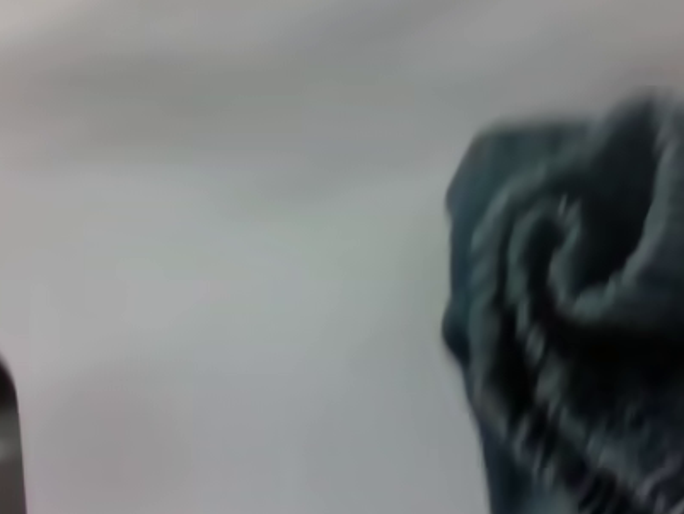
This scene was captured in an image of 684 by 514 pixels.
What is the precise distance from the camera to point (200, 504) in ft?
1.27

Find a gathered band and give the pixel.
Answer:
[647,362]

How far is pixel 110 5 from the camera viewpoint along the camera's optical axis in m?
0.53

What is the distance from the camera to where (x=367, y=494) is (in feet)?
1.21

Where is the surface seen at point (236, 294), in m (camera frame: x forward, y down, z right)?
(0.424, 0.016, -0.044)

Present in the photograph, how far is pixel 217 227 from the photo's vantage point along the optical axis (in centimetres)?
44.3

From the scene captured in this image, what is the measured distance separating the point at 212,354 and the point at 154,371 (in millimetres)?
26

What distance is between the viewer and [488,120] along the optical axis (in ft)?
1.39

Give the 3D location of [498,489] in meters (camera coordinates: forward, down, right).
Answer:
(0.355, 0.080, 0.054)

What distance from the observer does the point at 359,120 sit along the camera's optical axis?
17.50 inches

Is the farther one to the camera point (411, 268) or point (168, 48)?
point (168, 48)

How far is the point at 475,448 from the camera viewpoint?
36.4cm

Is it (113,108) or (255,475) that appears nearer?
(255,475)

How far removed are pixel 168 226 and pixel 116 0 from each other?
143 millimetres

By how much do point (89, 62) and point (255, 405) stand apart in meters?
0.21

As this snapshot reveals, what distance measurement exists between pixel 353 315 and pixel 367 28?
14.1 centimetres

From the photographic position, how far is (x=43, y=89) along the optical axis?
1.683ft
